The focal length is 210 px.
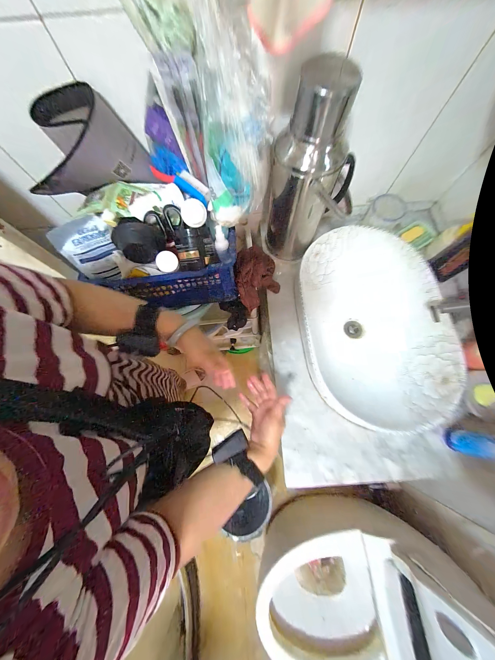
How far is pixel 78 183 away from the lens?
46.7 cm

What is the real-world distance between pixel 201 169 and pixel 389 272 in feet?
2.024

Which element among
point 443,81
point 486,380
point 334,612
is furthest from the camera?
point 334,612

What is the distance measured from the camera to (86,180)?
465 millimetres

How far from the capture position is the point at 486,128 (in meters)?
0.496

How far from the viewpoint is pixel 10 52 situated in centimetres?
36.6

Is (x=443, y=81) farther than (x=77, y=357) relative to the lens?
Yes

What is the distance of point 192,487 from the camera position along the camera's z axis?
1.364ft

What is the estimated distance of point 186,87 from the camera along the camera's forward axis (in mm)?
322

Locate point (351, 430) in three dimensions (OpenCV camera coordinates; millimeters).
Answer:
(267, 259, 544)

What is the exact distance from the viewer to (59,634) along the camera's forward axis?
157 millimetres

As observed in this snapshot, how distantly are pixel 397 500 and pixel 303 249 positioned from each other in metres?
1.133

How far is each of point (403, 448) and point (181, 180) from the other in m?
0.842

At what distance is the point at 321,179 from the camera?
437mm

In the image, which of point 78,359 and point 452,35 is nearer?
point 78,359

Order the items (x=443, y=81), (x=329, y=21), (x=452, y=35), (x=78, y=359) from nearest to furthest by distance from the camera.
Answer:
(x=78, y=359)
(x=329, y=21)
(x=452, y=35)
(x=443, y=81)

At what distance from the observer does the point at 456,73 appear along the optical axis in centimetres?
42.2

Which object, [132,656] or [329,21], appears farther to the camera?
[132,656]

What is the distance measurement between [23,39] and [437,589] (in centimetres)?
143.6

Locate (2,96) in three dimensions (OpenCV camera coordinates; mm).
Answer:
(-486, -463, 421)

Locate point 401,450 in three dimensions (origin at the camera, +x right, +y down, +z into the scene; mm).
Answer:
(390, 305, 535)

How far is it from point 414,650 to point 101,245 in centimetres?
149.3

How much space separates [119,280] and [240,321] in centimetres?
41.3
